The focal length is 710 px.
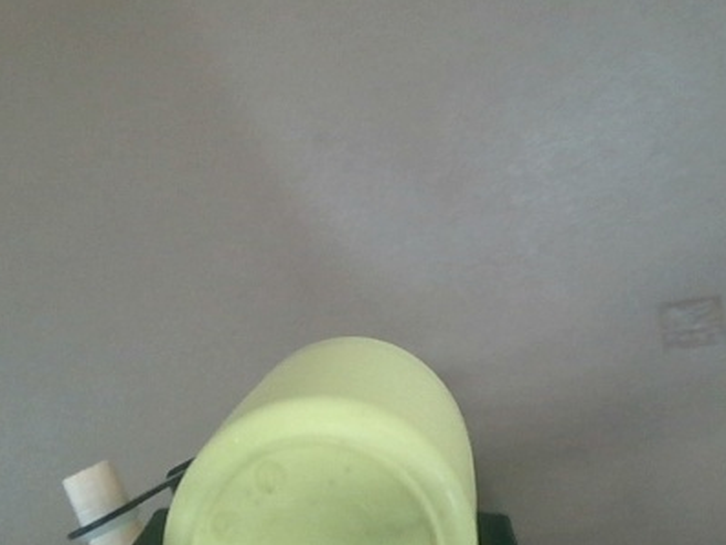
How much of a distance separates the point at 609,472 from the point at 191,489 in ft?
0.84

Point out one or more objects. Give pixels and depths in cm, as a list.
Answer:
- rod (101, 511): 18.7 cm

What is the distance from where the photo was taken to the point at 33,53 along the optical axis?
39.5 centimetres

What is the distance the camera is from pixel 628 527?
0.33 meters

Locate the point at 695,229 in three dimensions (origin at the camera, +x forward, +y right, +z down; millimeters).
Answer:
(326, 156, -20)

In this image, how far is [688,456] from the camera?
12.70 inches

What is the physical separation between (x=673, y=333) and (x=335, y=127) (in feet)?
0.63

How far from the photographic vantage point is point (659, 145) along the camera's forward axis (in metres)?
0.33

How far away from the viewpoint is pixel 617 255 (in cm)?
33.3

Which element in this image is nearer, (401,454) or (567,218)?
(401,454)

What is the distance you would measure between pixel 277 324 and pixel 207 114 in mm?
116

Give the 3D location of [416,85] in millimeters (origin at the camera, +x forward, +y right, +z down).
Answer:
(354, 27, -93)

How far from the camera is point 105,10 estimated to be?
388 mm

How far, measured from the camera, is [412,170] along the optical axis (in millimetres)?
353

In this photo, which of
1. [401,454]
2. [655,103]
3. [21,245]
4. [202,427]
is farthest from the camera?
[21,245]

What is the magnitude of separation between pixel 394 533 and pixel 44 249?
1.061ft

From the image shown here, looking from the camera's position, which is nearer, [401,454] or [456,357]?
[401,454]

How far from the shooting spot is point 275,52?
1.210ft
